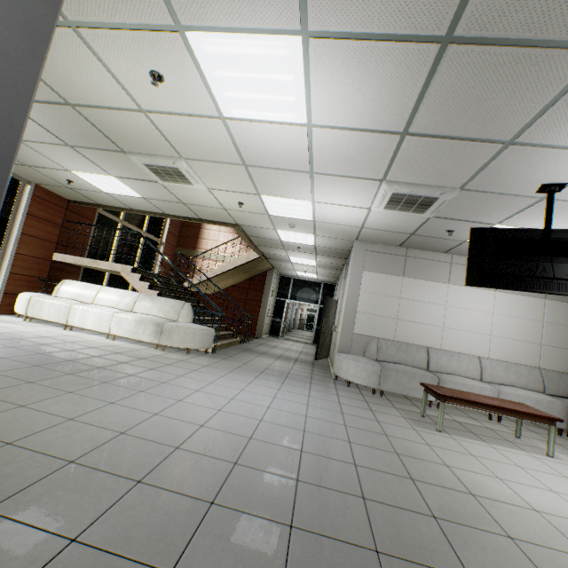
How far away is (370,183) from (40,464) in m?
4.43

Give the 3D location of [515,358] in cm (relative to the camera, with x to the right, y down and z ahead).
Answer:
(500, 162, 614)

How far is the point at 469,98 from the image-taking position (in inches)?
94.2

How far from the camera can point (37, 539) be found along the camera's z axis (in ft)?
4.31

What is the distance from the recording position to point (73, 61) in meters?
2.81

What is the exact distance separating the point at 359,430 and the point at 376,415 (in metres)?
0.90

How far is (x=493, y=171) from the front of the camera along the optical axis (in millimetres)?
3297

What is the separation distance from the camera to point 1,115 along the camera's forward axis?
1016 mm

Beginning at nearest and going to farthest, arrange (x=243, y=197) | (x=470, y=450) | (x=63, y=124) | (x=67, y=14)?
(x=67, y=14)
(x=470, y=450)
(x=63, y=124)
(x=243, y=197)

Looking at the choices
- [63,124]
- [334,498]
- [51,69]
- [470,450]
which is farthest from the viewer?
[63,124]

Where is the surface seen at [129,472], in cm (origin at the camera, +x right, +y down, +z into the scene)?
(-104, 126, 190)

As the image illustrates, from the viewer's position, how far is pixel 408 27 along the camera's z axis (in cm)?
194

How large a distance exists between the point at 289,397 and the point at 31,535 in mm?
3351

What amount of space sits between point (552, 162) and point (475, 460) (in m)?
3.35

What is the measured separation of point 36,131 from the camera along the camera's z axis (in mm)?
4383

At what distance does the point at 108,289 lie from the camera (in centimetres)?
711

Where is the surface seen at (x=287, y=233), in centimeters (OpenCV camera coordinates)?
(8, -130, 736)

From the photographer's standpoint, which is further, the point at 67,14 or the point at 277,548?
the point at 67,14

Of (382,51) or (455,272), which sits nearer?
(382,51)

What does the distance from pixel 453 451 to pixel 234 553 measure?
3057 millimetres

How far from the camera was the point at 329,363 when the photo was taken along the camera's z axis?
28.4ft

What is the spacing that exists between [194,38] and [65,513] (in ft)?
10.9
